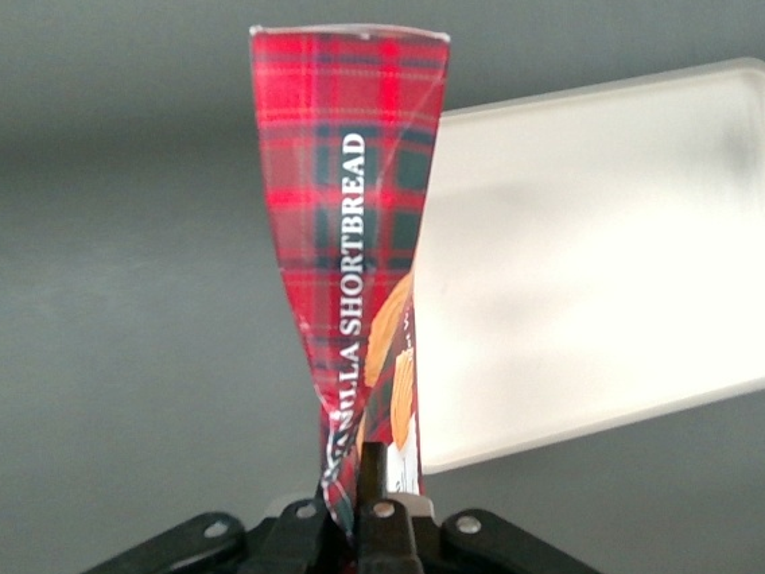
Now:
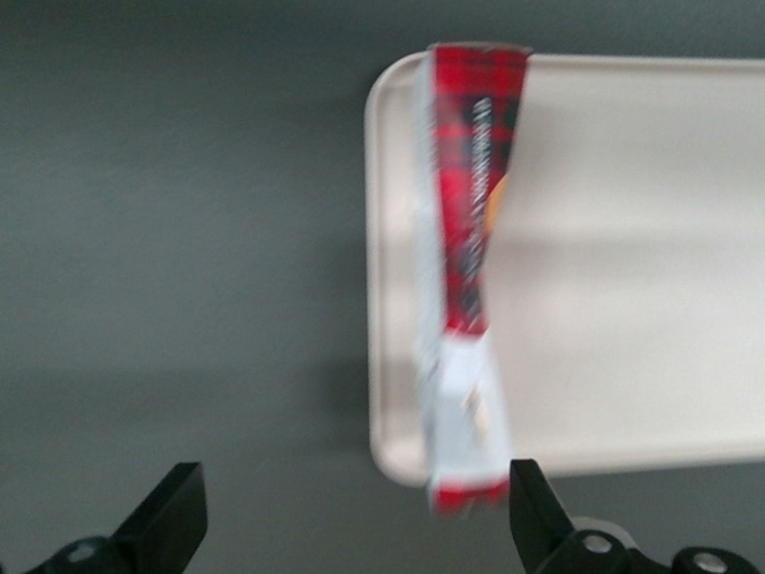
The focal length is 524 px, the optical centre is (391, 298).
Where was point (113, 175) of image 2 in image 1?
[144, 263]
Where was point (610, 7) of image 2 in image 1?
[499, 65]
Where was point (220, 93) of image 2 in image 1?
[216, 185]
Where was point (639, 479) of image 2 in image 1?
[620, 433]
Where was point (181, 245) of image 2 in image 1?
[204, 308]
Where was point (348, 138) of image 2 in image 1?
hidden
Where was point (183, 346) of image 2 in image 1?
[218, 389]
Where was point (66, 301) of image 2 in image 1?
[119, 369]
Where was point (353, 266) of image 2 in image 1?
hidden
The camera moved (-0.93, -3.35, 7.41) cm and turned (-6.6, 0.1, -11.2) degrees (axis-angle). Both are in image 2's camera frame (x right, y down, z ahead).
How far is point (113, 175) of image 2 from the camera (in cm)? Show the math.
Same point in image 1: (144, 263)
Lens distortion: small
Corrected for the turn = (144, 263) rotated by (6.6, -0.1, 11.2) degrees = (156, 153)
Shift in x = 156 - 113 = 43 px
Pixels from centre = 156 - 391 = -235 px
Depth = (focal length * move right - pixels from centre * move ahead) / shift = (524 * (-0.93) - (-235) * 7.41) / 43 = (-487.32 - (-1741.35)) / 43 = 1254.03 / 43 = 29.2 cm
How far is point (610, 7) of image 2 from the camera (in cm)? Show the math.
Same point in image 1: (499, 65)
Lens distortion: small
Corrected for the turn = (499, 65) rotated by (6.6, -0.1, 11.2) degrees = (556, 17)
Shift in x = 556 - 610 = -54 px
Pixels from centre = 556 - 391 = 165 px
Depth = (focal length * move right - pixels from centre * move ahead) / shift = (524 * (-0.93) - 165 * 7.41) / (-54) = (-487.32 - 1222.65) / (-54) = -1709.97 / (-54) = 31.7 cm
